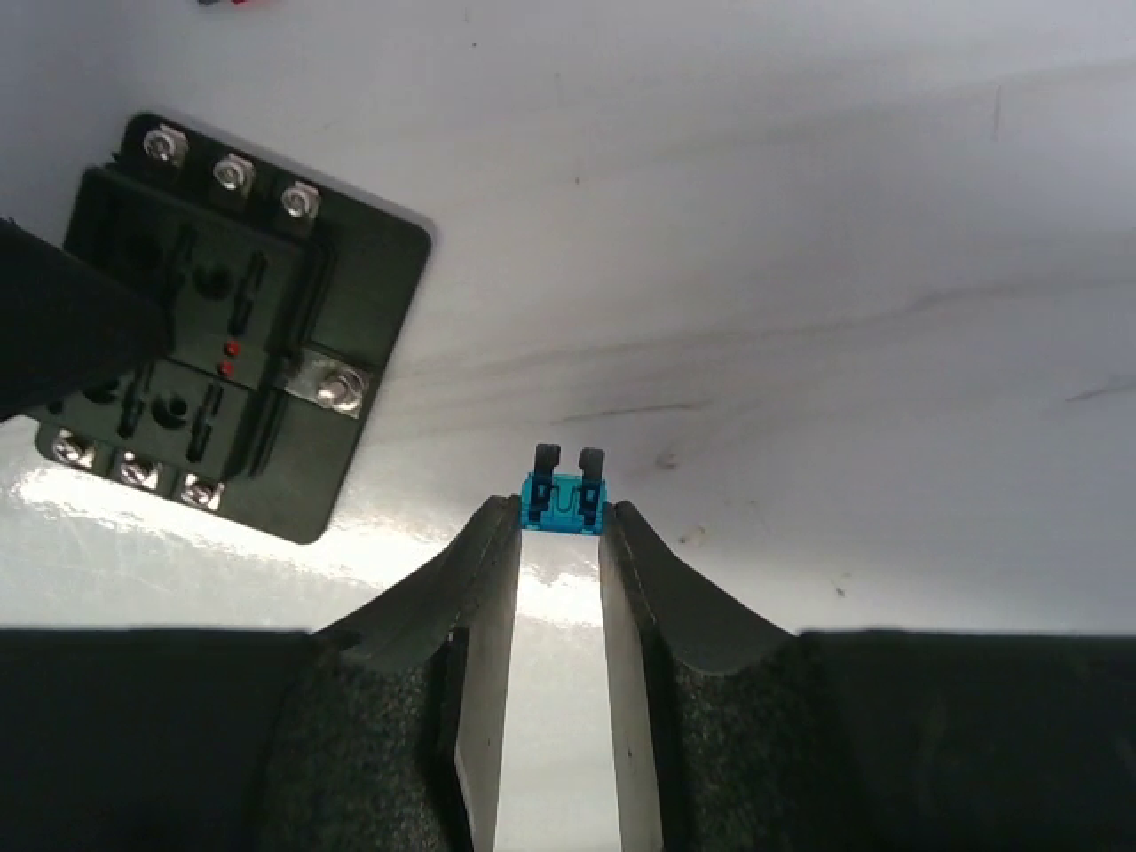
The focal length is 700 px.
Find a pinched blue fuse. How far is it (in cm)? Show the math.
Pixel: (558, 501)
Edges: (524, 485), (605, 493)
Size in pixels = √((605 - 524)² + (493 - 485)²) = 81 px
Physical size ≈ 1.7 cm
Distance = focal length × physical size / size in pixels = 700 × 1.7 / 81 = 14.7 cm
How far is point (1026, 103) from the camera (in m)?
0.177
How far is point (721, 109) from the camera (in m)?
0.169
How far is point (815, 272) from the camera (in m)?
0.181
